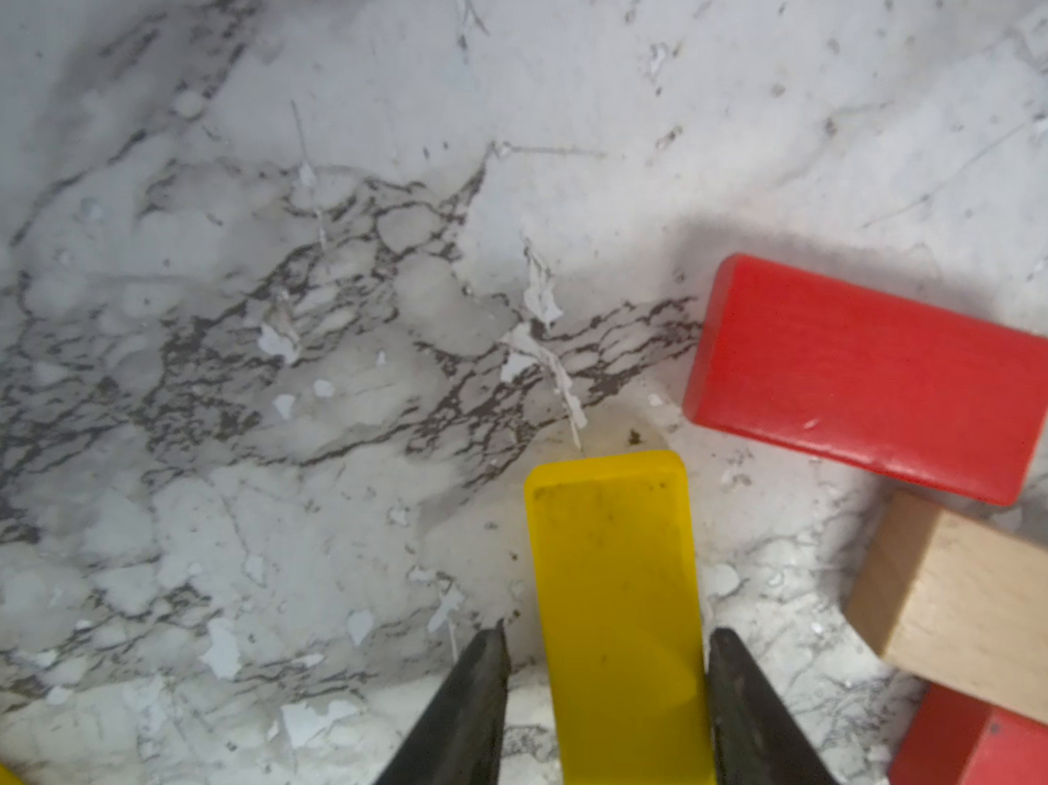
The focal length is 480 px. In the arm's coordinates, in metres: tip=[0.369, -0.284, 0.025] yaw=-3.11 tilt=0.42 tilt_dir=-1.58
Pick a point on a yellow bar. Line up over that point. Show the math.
Yellow bar: pixel (611, 505)
Spot straight below the gripper: (597, 647)
Error right in the picture ≈ 0.002 m
Error up in the picture ≈ 0.030 m
Picture right, in the arm's axes = (cos(yaw), sin(yaw)) = (cos(-3.11), sin(-3.11)) = (-1.000, -0.032)
Picture up, in the arm's axes = (-sin(yaw), cos(yaw)) = (0.032, -1.000)
Move = error right × picture right + error up × picture up = 0.002 × (-1.000, -0.032) + 0.030 × (0.032, -1.000) = (-0.001, -0.030) m
New position = tip + move = (0.369, -0.284) + (-0.001, -0.030) = (0.368, -0.314) m
Distance to move = √((-0.001)² + (-0.030)²) = 0.030 m
Lined up before the move (within 0.02 m)? 0.030 ≥ 0.02, so no
